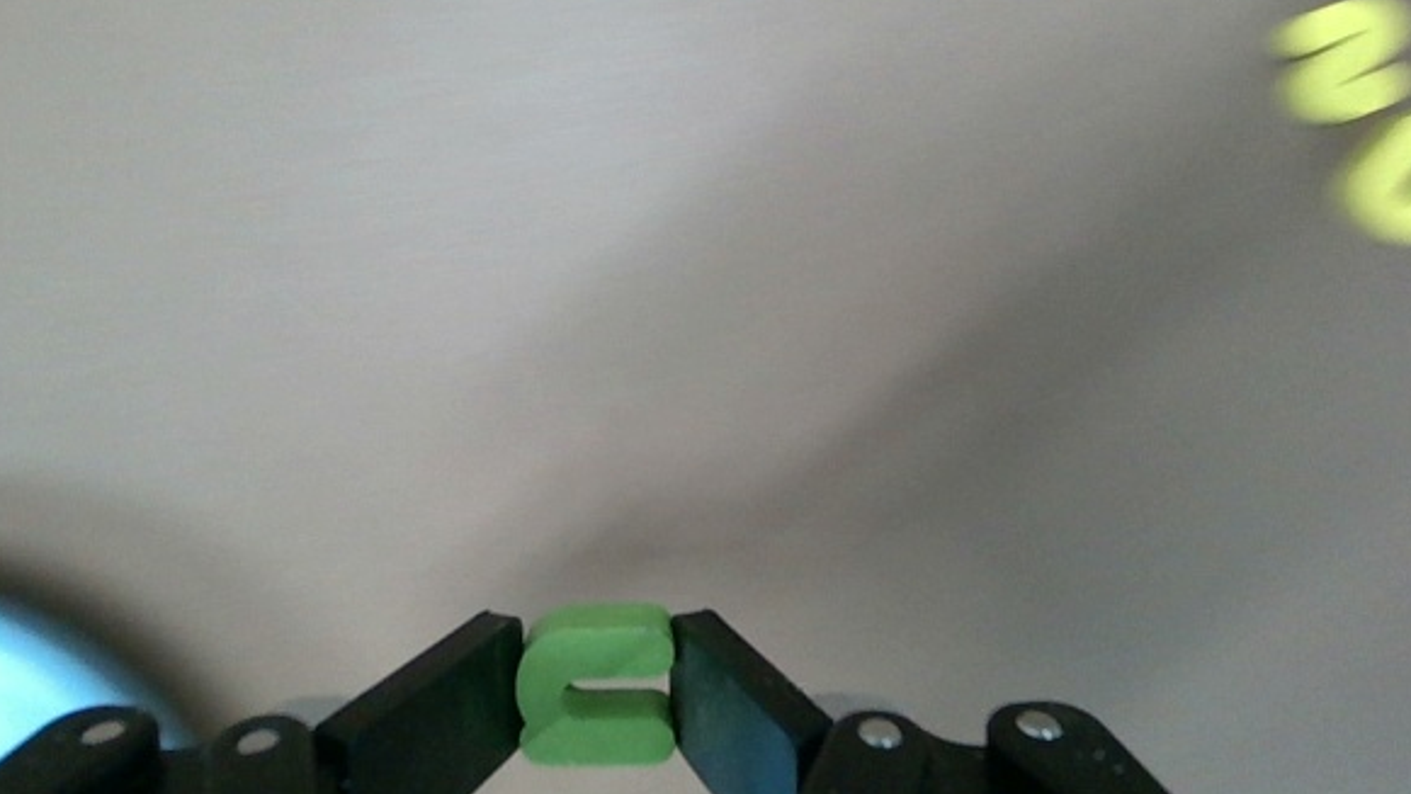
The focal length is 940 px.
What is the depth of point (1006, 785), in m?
0.10
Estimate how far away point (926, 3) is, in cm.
20.7
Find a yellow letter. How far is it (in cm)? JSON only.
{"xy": [1341, 44], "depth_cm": 19.7}
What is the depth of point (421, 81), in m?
0.22
